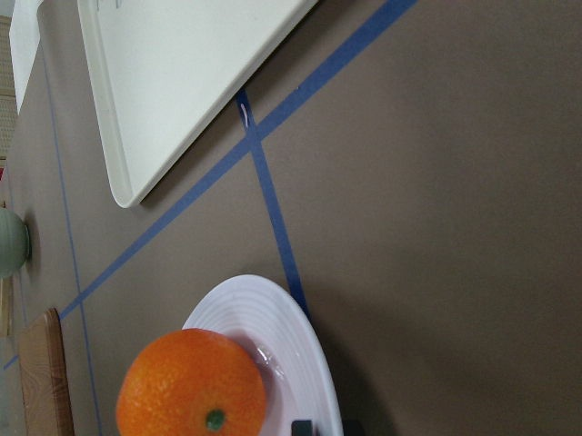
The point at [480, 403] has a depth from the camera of 150 millimeters.
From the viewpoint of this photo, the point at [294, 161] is 218 millimeters away.
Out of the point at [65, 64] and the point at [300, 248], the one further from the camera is the point at [65, 64].
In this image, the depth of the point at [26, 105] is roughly 719 millimeters.
